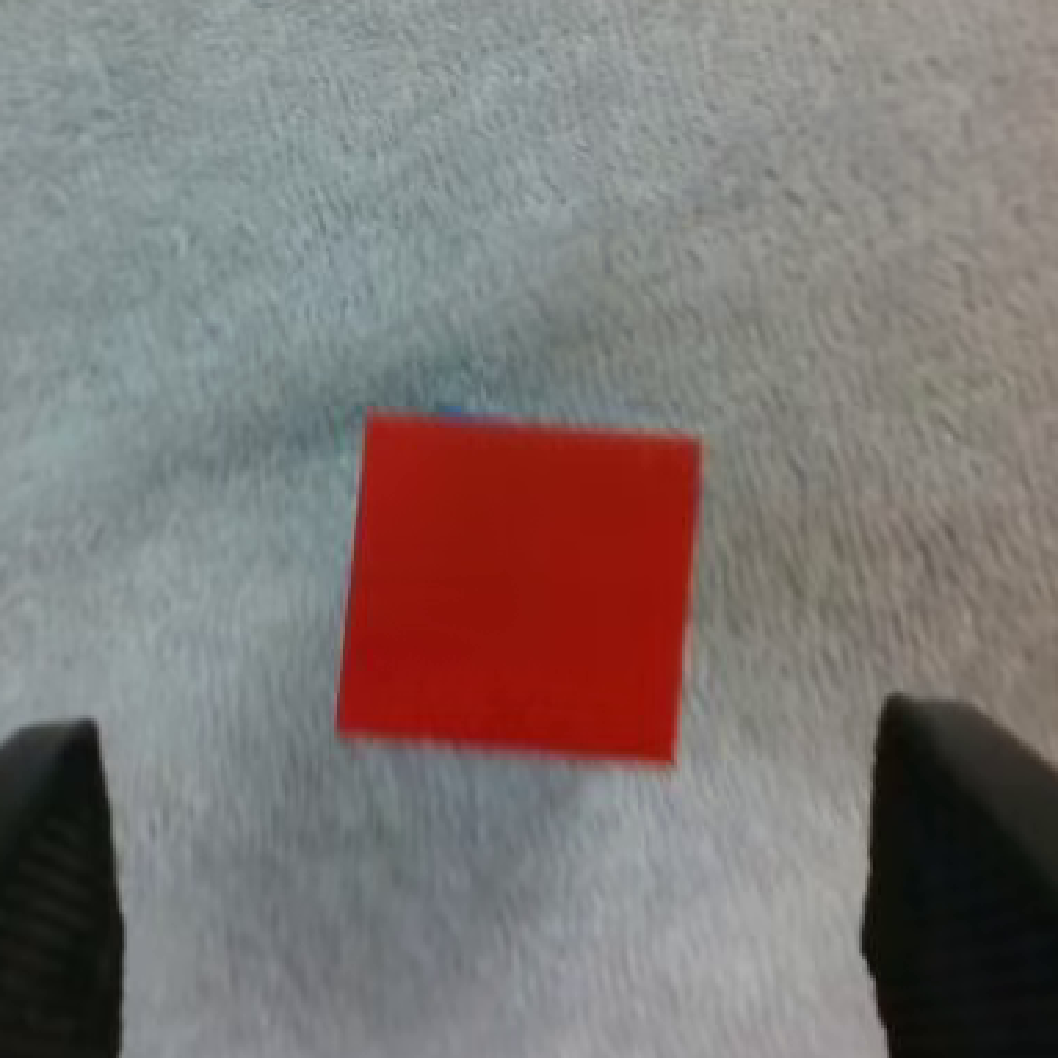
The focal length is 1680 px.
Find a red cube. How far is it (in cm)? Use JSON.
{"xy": [523, 553], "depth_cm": 19.9}
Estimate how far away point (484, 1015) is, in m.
0.27
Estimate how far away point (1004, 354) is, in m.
0.27
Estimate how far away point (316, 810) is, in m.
0.28
